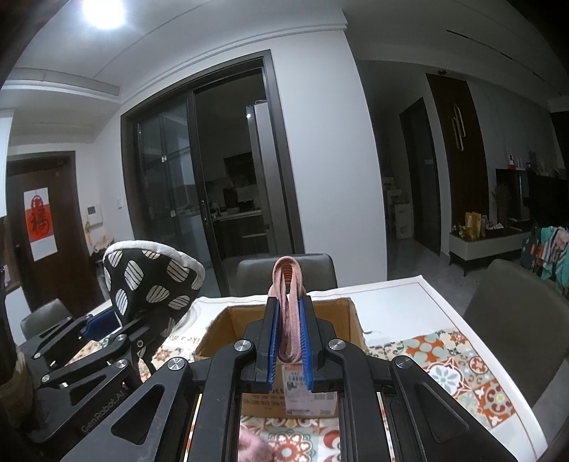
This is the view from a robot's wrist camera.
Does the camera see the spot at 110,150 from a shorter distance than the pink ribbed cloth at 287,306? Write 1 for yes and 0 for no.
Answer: 0
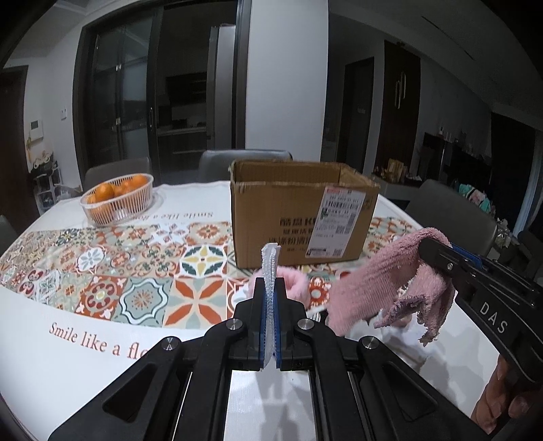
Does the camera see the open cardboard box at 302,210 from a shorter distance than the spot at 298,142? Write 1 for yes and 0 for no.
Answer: 1
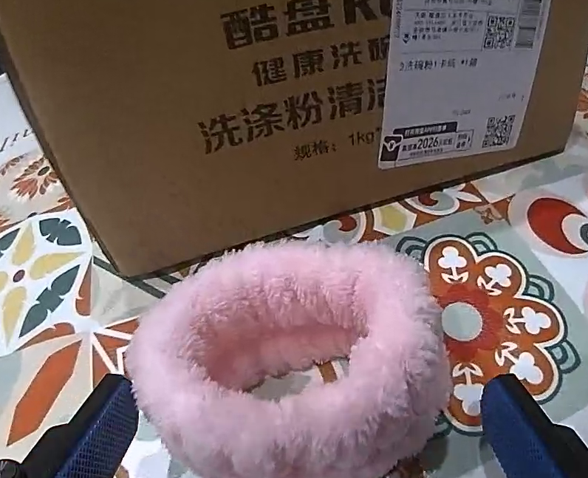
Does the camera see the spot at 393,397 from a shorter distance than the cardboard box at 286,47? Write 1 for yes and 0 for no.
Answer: 1
